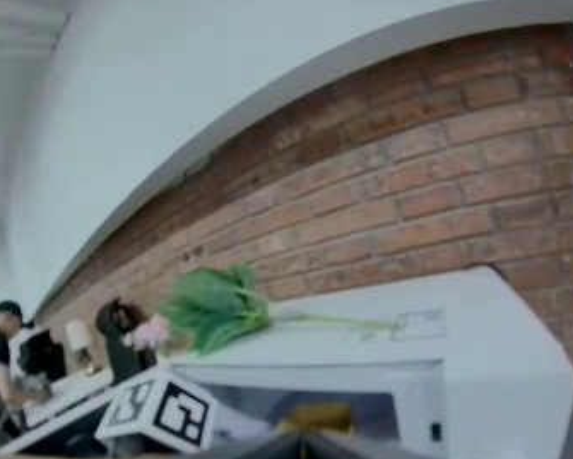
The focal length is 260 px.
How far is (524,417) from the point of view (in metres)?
0.087

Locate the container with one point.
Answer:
(322, 417)

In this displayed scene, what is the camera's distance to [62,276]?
132.9 cm

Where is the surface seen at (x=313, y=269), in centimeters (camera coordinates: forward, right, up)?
(59.6, 6.4, -9.2)

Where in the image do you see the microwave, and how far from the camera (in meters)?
(450,374), 0.120 meters

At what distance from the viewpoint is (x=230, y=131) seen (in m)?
0.605

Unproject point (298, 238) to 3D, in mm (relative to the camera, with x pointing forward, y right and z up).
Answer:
(613, 28, -21)

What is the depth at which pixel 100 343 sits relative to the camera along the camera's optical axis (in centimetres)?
136.9

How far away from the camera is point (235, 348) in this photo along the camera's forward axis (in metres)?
0.285

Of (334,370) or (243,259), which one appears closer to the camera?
(334,370)

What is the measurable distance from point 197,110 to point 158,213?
0.452 meters

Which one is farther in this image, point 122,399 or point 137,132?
point 137,132

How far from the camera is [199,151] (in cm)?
65.4

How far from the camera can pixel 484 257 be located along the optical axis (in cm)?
41.2

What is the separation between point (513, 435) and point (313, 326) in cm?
22.4

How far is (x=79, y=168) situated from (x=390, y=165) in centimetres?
114.5

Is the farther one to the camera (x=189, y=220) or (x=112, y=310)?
(x=112, y=310)

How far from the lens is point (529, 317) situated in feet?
0.486

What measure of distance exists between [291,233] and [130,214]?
0.652 meters
